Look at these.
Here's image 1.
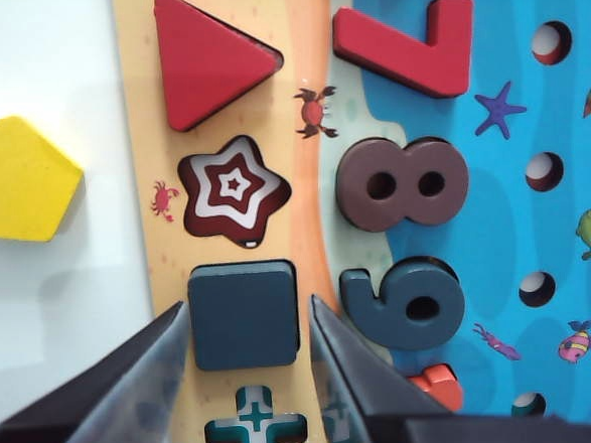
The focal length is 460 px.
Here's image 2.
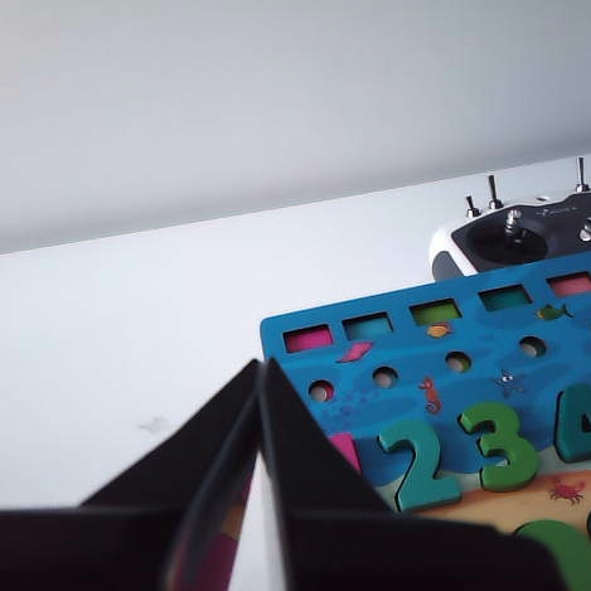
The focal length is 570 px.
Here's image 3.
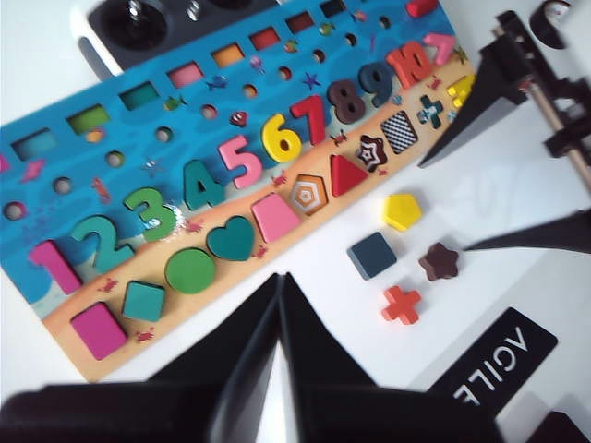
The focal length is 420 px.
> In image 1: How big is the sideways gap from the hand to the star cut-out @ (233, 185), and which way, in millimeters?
left: 5 mm
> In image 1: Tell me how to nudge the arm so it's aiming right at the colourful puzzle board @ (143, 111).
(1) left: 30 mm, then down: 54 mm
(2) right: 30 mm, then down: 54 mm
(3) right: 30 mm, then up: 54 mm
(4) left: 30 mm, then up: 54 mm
4
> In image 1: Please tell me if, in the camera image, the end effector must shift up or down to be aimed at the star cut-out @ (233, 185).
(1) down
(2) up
2
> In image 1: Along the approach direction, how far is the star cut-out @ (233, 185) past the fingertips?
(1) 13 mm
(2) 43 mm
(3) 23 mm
3
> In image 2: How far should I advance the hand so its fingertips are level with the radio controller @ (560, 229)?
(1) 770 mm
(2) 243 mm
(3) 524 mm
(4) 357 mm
2
